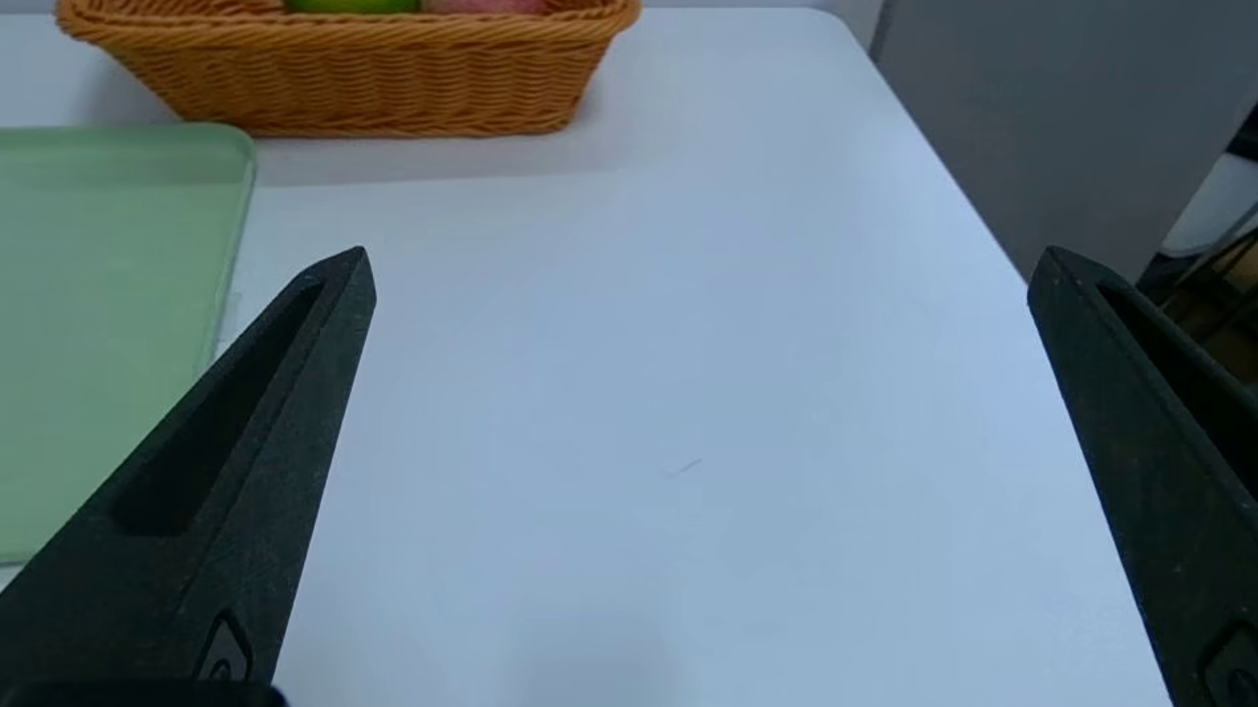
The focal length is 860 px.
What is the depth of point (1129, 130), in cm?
78.7
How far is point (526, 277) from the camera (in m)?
0.425
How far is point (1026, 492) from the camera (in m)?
0.355
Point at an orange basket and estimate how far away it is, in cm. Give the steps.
Position in the image: (260, 69)
Edges: (57, 4), (636, 16)
Size in the image = sqrt((636 - 57)^2 + (16 - 4)^2) = 579 px
True size ≈ 28.4 cm
Distance from the camera = focal length * true size / size in the image = 860 * 28.4 / 579 = 42.2 cm
